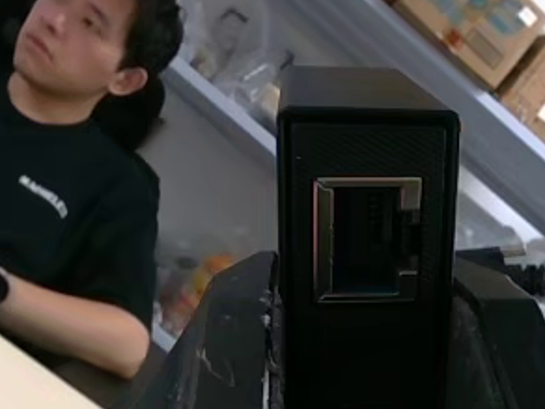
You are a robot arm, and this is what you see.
[INFO] measured distance the point at (383, 71) to the point at (68, 129) (m): 1.010
[INFO] the point at (398, 398) distance from the point at (340, 325) (m): 0.012
[INFO] the point at (383, 71) camera range (m): 0.105
[INFO] the point at (68, 129) camera depth (m): 1.062
